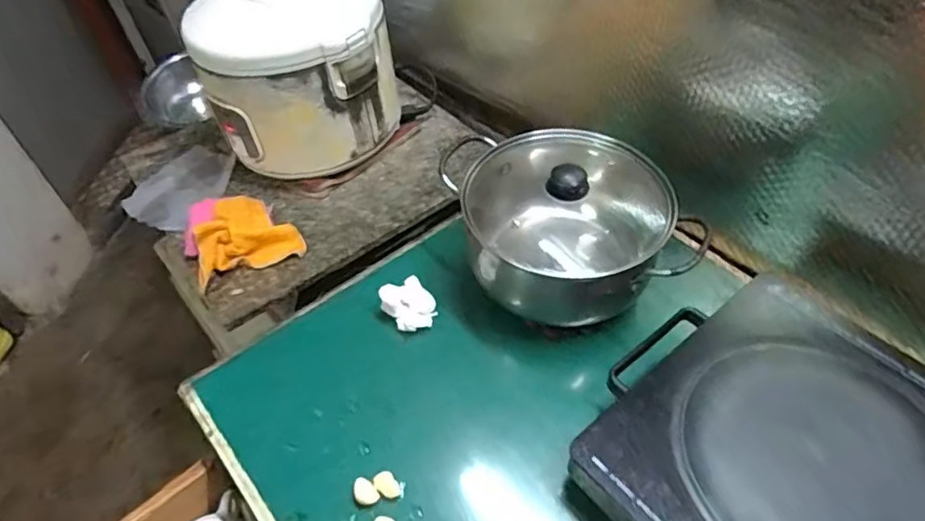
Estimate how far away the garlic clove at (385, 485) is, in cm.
53.4
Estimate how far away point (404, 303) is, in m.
0.638
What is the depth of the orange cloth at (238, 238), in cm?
76.6
